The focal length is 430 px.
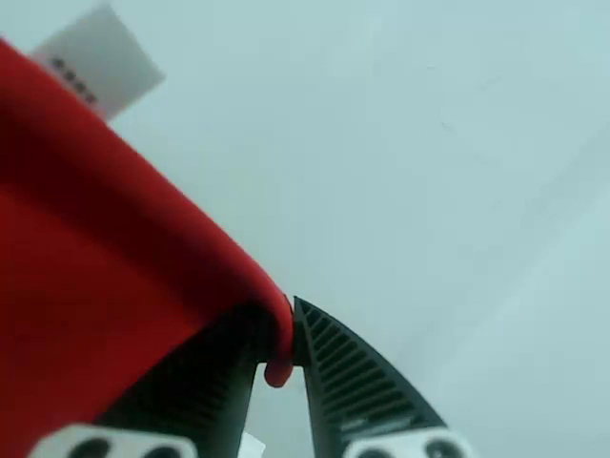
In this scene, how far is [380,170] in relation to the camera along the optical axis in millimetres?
621

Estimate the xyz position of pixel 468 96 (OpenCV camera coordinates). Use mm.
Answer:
(215, -184, 599)

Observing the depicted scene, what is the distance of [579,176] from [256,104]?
1.510 feet

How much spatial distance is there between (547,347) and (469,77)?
1.307 ft

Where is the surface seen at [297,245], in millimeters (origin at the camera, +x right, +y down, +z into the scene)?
(-24, 24, 641)

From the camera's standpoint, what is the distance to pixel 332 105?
622mm

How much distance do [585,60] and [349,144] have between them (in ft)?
1.10

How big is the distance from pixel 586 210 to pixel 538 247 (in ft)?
0.27

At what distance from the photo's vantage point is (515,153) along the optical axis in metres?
0.60

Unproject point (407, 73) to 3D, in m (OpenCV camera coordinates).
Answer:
(0.131, -0.218, 0.603)

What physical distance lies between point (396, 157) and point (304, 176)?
0.14 meters

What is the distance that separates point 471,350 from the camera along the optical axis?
62.3 cm

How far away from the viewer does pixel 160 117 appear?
60.2cm

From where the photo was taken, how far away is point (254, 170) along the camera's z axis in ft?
2.08

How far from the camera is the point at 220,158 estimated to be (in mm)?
635

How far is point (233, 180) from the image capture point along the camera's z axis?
2.093 feet

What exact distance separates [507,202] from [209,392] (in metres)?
0.59

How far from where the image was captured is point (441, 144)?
0.61 m
